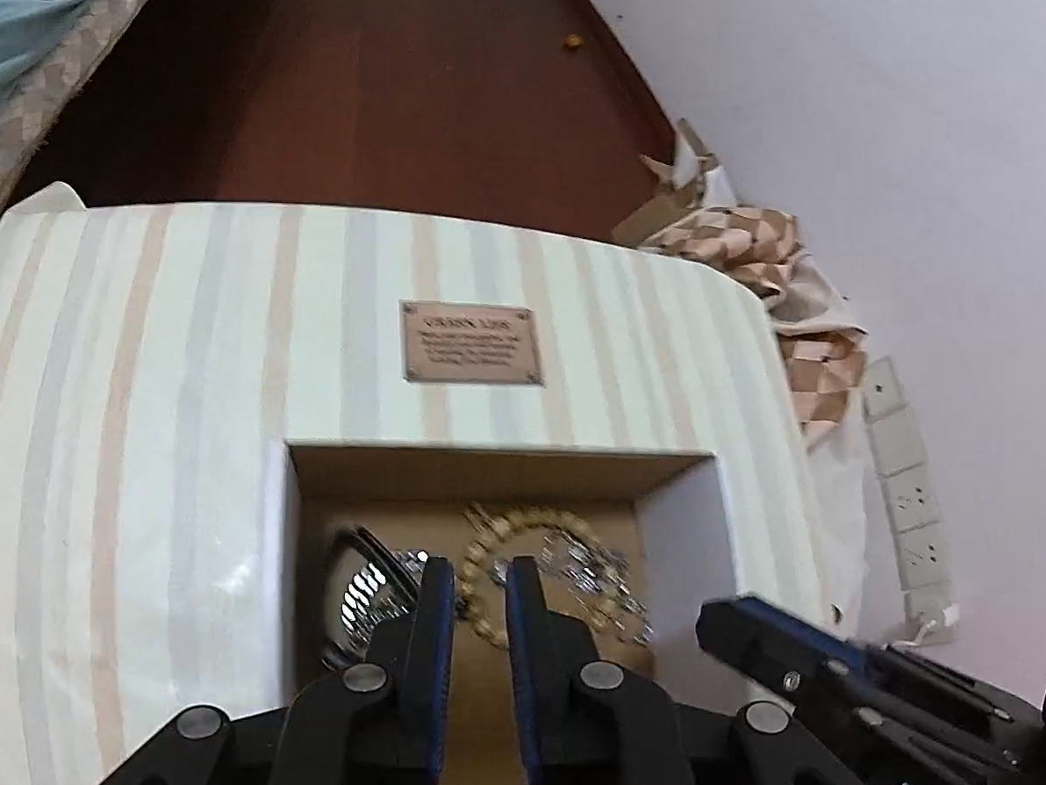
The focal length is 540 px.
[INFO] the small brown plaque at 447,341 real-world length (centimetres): 7.4
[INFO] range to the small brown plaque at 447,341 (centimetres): 28.4
